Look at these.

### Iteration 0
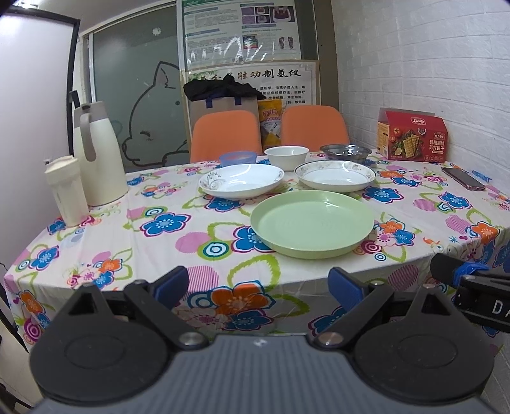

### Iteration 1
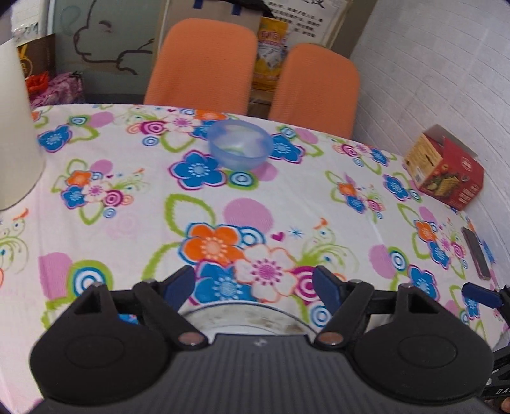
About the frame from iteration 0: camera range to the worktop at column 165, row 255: 11.8 inches
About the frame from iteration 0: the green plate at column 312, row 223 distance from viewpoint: 13.9 inches
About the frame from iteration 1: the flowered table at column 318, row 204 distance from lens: 13.8 inches
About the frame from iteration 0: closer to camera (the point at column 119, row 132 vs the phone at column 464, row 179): The phone at column 464, row 179
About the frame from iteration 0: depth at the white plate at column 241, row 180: 21.1 inches
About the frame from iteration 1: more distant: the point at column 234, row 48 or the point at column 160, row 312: The point at column 234, row 48
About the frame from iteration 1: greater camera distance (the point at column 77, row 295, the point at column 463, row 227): The point at column 463, row 227
